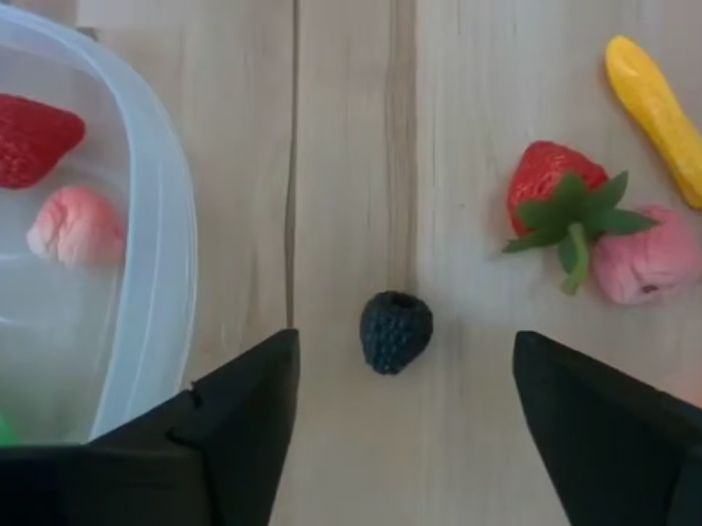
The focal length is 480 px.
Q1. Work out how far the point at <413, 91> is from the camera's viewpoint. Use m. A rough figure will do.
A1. I'd estimate 0.17 m.

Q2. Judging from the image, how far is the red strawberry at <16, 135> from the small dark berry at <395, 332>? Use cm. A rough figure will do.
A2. Around 13 cm.

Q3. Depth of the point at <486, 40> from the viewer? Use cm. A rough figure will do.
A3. Depth: 17 cm.

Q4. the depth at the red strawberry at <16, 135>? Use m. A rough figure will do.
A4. 0.15 m, roughly.

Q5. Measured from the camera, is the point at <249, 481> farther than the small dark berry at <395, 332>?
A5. no

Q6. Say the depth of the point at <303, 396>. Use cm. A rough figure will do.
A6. Roughly 16 cm.

